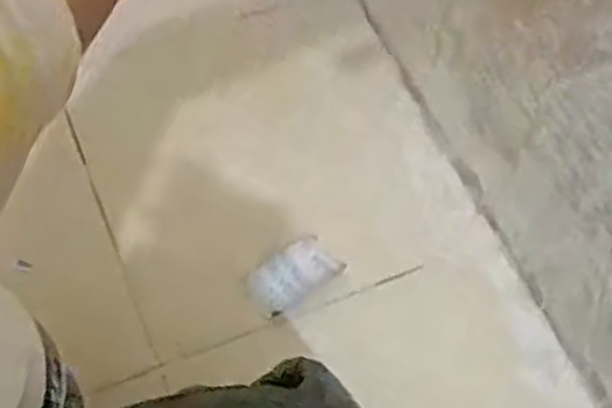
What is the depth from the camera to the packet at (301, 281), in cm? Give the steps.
Opposite edges: (256, 305), (326, 249)
Real size across the line of sight ≈ 9.6 cm
Apparent size = √((326 − 256)² + (305 − 249)²) = 90 px
Focal length ≈ 750 px
Distance from the camera = focal length × real size ÷ apparent size = 750 × 9.6 ÷ 90 = 80.0 cm
